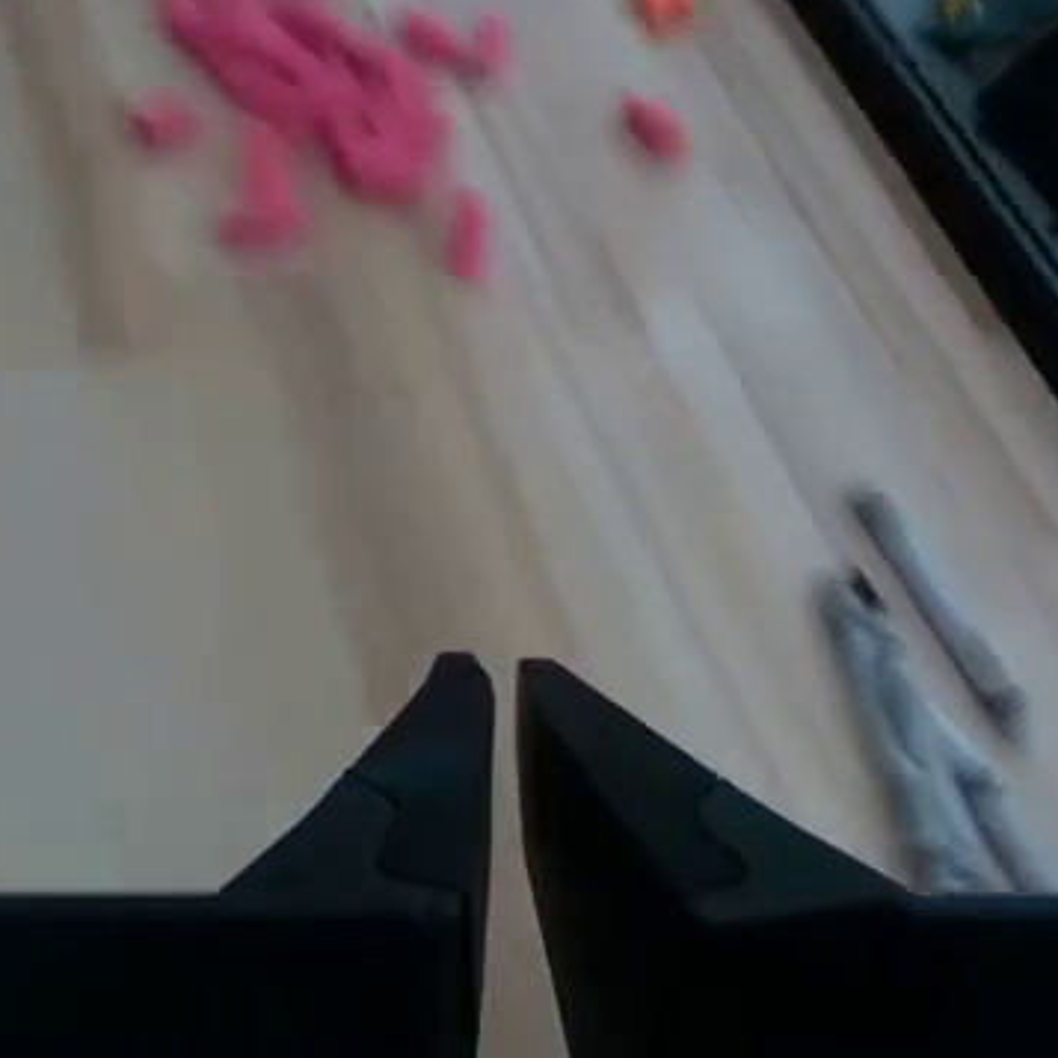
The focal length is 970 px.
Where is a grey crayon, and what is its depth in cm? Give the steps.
Location: (872, 508)
Opposite edges: (860, 486), (1018, 723)
Size in the image = sqrt((1018 - 860)^2 + (723 - 486)^2) = 285 px
Physical size: about 7.4 cm
Distance = focal length * physical size / size in the image = 970 * 7.4 / 285 = 25.2 cm
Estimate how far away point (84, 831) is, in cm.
17.7
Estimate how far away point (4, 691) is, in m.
0.18
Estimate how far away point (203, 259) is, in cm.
24.8
